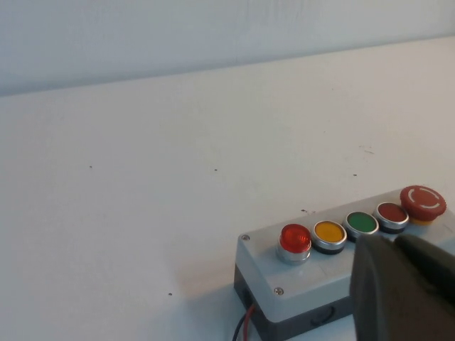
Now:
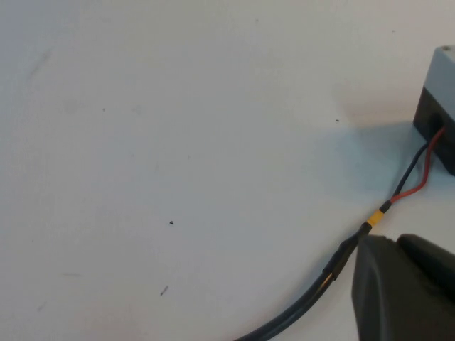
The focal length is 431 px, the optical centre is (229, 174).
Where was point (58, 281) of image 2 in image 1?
out of view
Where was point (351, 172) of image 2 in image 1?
out of view
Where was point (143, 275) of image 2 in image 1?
out of view
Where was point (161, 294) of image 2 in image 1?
out of view
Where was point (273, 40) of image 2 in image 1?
[129, 209]
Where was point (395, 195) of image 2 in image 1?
out of view
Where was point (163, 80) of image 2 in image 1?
[19, 272]
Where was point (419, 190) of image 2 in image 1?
out of view
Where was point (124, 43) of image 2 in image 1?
out of view
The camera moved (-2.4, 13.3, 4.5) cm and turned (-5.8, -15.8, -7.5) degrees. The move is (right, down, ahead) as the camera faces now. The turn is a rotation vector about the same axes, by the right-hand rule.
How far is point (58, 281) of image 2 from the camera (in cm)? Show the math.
Same point in image 1: out of view, so can't triangulate
Depth by eye ~ 29.0 cm
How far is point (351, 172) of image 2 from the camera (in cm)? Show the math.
Same point in image 1: out of view, so can't triangulate
Depth by eye ~ 32.1 cm
